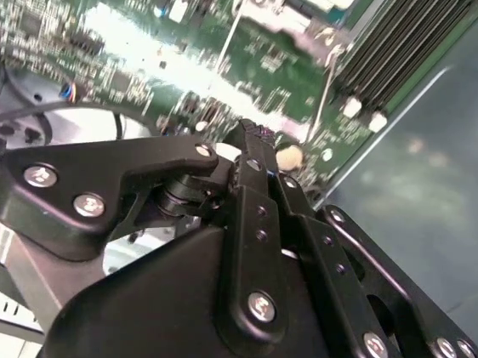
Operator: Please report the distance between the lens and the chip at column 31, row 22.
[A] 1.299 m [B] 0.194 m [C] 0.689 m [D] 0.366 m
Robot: [B]
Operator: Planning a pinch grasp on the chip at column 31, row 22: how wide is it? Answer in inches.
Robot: 0.5 in
